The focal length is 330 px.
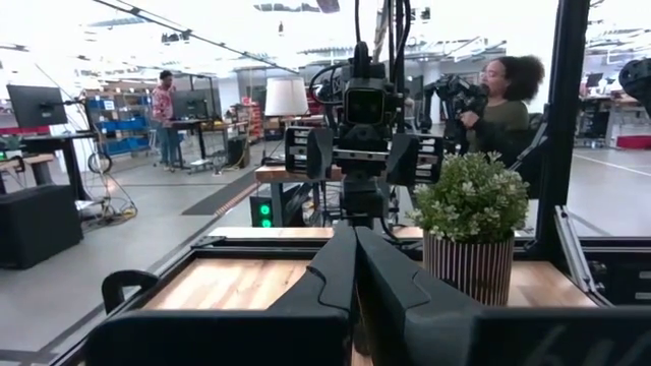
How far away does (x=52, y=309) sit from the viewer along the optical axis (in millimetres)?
2045

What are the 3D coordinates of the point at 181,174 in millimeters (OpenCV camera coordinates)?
(-2375, -187, 5336)

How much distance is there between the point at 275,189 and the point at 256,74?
3.882 metres

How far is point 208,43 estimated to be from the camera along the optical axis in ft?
16.532

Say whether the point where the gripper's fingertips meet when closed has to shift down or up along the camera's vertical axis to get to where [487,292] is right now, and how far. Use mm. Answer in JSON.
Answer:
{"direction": "down", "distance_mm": 137}

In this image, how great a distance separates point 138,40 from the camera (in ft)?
16.522

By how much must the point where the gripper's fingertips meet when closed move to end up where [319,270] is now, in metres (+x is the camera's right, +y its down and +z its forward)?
(-0.012, 0.000, -0.037)

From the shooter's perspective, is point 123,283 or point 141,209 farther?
point 141,209

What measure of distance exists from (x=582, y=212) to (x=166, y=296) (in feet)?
10.779

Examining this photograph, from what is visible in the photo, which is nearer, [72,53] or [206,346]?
[206,346]

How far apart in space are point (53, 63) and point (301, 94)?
4.408 m

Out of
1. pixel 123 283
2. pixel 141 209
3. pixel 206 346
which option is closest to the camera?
pixel 206 346

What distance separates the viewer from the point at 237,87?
5297 mm

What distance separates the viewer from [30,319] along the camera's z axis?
195.0cm

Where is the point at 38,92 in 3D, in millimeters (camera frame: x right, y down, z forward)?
(-3019, -979, 3396)

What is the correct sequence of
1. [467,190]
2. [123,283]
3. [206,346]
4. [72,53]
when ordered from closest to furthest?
[206,346] < [467,190] < [123,283] < [72,53]

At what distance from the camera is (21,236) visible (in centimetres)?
254.5

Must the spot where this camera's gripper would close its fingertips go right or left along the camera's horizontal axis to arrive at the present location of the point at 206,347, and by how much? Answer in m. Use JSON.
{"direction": "left", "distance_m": 0.023}

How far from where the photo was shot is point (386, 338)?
0.237 feet

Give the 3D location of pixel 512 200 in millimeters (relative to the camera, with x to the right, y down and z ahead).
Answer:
(255, 21, 453)

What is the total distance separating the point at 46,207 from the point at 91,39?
3.226 meters

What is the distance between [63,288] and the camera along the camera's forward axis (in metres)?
2.287

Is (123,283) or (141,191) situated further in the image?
(141,191)

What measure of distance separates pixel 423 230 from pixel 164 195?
4617 mm

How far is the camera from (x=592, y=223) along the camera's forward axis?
2.576 metres

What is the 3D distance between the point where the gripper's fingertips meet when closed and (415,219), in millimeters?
413

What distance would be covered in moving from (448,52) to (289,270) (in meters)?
4.797
